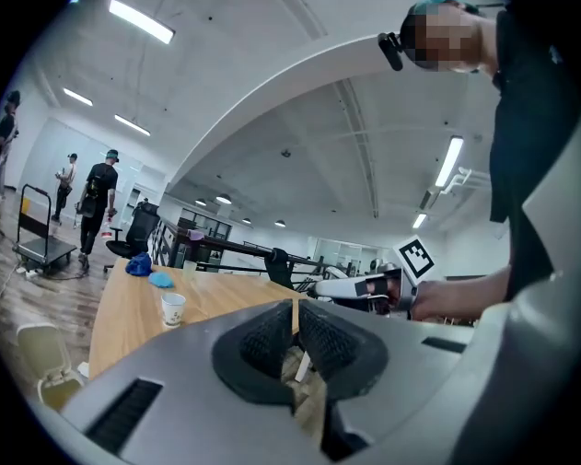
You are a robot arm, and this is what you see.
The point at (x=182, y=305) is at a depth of 0.3 m.
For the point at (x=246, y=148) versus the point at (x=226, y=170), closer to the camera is the point at (x=246, y=148).
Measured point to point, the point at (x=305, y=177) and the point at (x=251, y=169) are 1.7 m apart.
